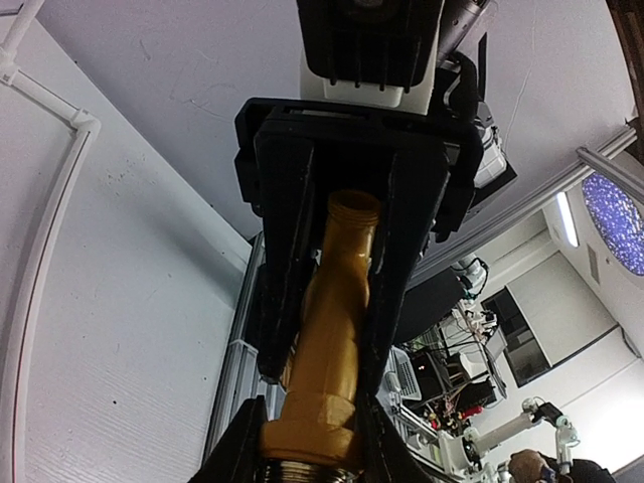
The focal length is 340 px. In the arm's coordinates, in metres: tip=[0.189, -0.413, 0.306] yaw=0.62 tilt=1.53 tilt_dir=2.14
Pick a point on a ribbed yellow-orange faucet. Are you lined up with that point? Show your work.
Ribbed yellow-orange faucet: at (314, 433)
Spot straight below the gripper: (314, 408)
Error right in the image ~ -0.013 m
Error up in the image ~ -0.019 m
Image right, in the arm's axes = (cos(yaw), sin(yaw)) = (cos(0.62), sin(0.62)) = (0.814, 0.581)
Image up, in the arm's axes = (-sin(yaw), cos(yaw)) = (-0.581, 0.814)
Move = error right * image right + error up * image up = -0.013 * (0.814, 0.581) + (-0.019) * (-0.581, 0.814) = (0.000, -0.023) m
New position = tip + move = (0.189, -0.413) + (0.000, -0.023) = (0.189, -0.436) m
Distance to move = sqrt(0.000**2 + (-0.023)**2) = 0.023 m
Lined up (within 0.02 m)? 0.023 >= 0.02, so no
